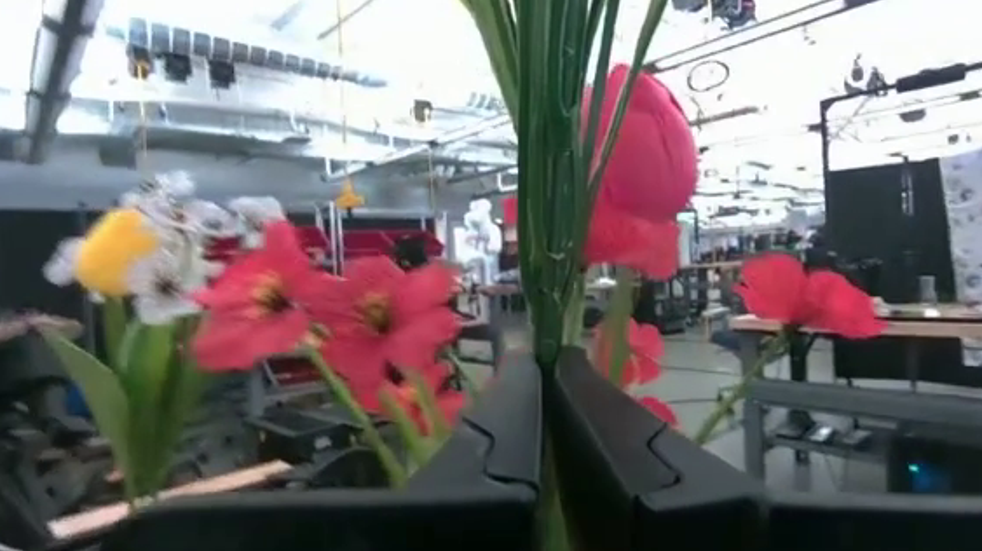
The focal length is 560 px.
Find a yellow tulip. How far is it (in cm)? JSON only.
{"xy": [119, 241], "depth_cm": 27.4}
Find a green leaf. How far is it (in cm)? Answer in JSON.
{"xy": [96, 380], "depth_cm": 31.1}
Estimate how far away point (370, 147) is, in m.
4.468
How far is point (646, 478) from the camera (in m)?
0.061
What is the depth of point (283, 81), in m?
4.167
